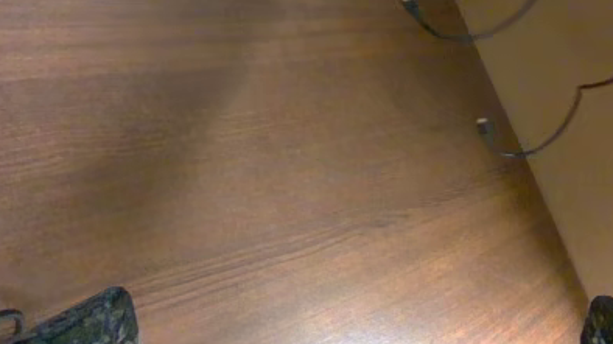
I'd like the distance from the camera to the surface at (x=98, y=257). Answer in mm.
541 millimetres or so.
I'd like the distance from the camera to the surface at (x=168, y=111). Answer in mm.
630 millimetres or so.
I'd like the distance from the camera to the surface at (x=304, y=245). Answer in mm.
661 millimetres or so.
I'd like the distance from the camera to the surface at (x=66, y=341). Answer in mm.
80 millimetres or so.
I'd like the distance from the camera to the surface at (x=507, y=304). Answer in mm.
814 millimetres or so.
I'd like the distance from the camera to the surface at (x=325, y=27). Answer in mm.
813 millimetres or so.
